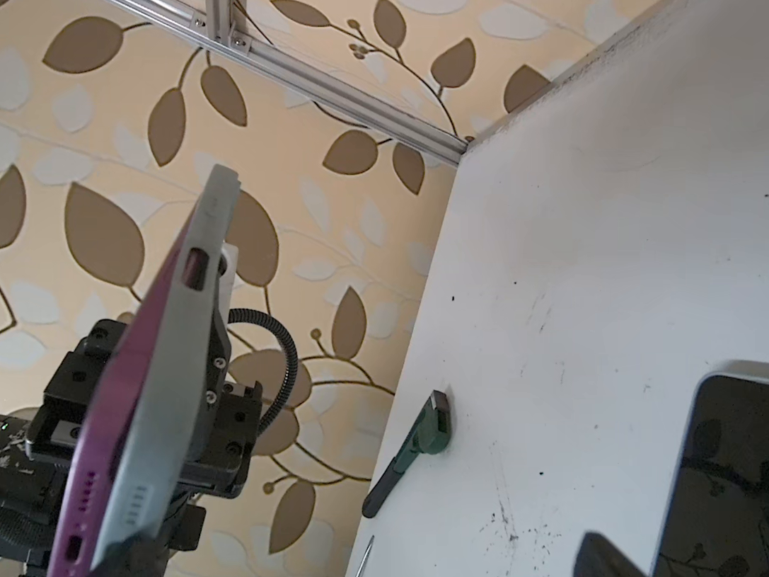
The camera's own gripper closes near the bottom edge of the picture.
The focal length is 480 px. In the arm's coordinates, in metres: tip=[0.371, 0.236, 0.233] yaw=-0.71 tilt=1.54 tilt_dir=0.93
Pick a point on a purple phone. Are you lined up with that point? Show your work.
Purple phone: at (107, 437)
Spot straight below the gripper: (357, 562)
Gap right in the image ~ 0.004 m
Gap up in the image ~ 0.007 m
Image right, in the arm's axes = (cos(yaw), sin(yaw)) = (cos(-0.71), sin(-0.71)) = (0.758, -0.652)
Image up, in the arm's axes = (-sin(yaw), cos(yaw)) = (0.652, 0.758)
Move = gap right * image right + gap up * image up = 0.004 * (0.758, -0.652) + 0.007 * (0.652, 0.758) = (0.008, 0.003) m
Goal = tip + move = (0.371, 0.236) + (0.008, 0.003) = (0.379, 0.239) m
Distance to move = sqrt(0.008**2 + 0.003**2) = 0.009 m
Lined up (within 0.02 m)? 0.009 < 0.02, so yes
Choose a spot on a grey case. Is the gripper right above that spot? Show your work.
Grey case: at (173, 348)
Spot straight below the gripper: (357, 562)
Gap right in the image ~ 0.014 m (as if seen from straight overhead; perspective puts the point's pixel left of the landing spot)
Gap up in the image ~ 0.022 m
Image right, in the arm's axes = (cos(yaw), sin(yaw)) = (cos(-0.71), sin(-0.71)) = (0.758, -0.652)
Image up, in the arm's axes = (-sin(yaw), cos(yaw)) = (0.652, 0.758)
Move = gap right * image right + gap up * image up = 0.014 * (0.758, -0.652) + 0.022 * (0.652, 0.758) = (0.025, 0.008) m
Goal = tip + move = (0.371, 0.236) + (0.025, 0.008) = (0.396, 0.244) m
Distance to move = sqrt(0.025**2 + 0.008**2) = 0.026 m
Lined up (within 0.02 m)? 0.026 >= 0.02, so no
